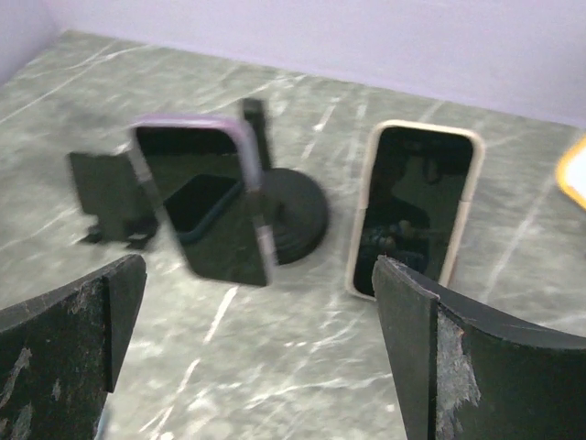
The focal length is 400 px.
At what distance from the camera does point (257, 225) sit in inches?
10.25

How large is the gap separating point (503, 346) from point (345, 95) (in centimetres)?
47.8

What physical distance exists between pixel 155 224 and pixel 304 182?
0.163 m

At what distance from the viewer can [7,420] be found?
0.072 meters

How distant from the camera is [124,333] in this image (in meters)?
0.129

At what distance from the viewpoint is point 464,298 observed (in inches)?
4.03

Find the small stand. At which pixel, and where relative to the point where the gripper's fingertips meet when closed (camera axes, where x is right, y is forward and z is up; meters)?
(111, 198), offset (-0.164, 0.228, 0.039)

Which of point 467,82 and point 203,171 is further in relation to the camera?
point 467,82

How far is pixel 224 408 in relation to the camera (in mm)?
319

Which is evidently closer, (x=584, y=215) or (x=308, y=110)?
(x=584, y=215)

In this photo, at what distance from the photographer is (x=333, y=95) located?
1.676 ft

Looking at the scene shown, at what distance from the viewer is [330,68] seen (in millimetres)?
524

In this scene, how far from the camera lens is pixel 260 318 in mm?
358

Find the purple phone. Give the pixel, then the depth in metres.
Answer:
(198,202), 0.255 metres

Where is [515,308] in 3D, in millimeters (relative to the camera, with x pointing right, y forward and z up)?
(190, 347, -75)

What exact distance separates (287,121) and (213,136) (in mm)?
289

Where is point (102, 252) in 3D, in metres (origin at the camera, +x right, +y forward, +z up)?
(-0.202, 0.409, -0.034)

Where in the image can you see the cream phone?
(414, 211)

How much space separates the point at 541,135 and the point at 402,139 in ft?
0.835

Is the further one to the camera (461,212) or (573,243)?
(573,243)
